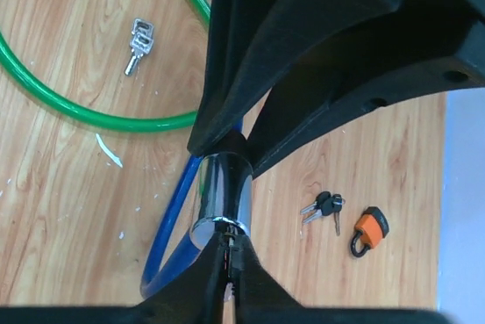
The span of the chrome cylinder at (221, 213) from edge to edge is 2 centimetres.
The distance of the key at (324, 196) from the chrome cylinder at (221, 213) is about 35 centimetres.
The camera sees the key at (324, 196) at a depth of 47 centimetres.
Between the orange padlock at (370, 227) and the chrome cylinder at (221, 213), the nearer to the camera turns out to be the chrome cylinder.
